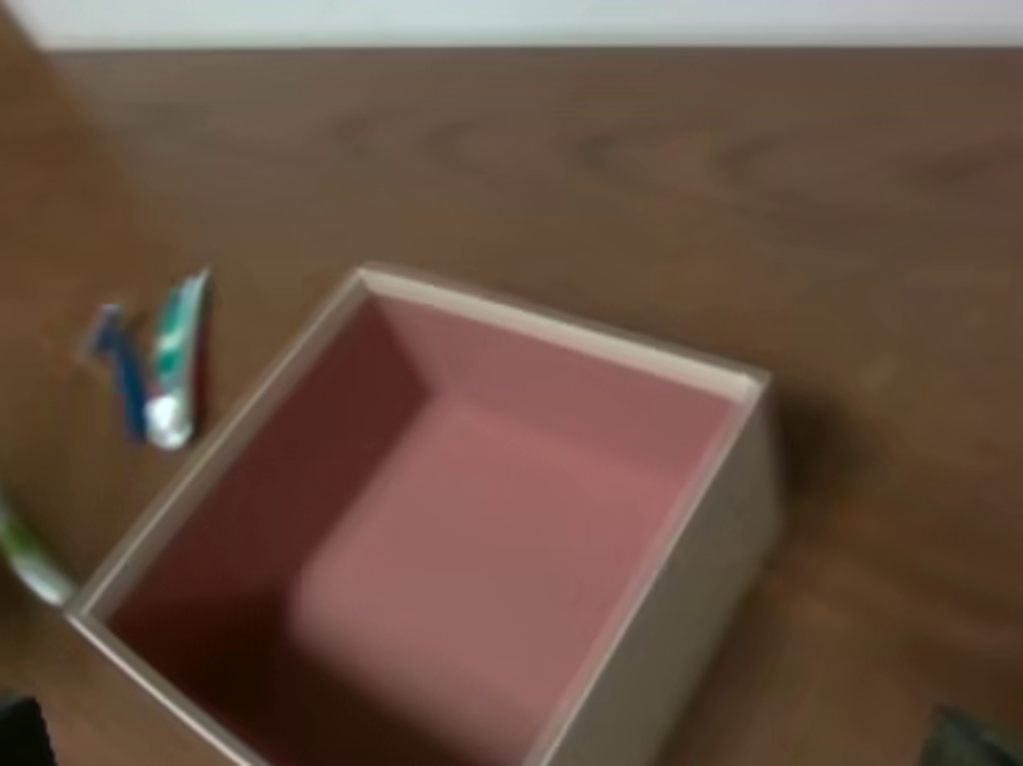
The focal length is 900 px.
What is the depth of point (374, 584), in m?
0.411
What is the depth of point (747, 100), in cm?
51.9
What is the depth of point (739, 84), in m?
0.529
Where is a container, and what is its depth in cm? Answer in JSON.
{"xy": [413, 598], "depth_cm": 40.0}
